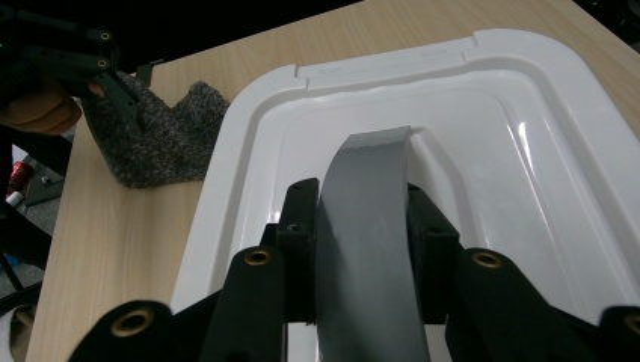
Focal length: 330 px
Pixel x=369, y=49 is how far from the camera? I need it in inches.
Pixel x=369, y=49 sits about 15.2 inches away.
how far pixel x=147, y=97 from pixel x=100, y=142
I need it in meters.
Around 0.060 meters.
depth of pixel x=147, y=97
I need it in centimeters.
I'd estimate 30.5 centimeters.
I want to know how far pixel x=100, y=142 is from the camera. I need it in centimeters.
Roughly 30.2 centimeters from the viewpoint.
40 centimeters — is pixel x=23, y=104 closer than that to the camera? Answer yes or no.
Yes
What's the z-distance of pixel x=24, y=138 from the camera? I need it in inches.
Somewhere near 44.6 inches.
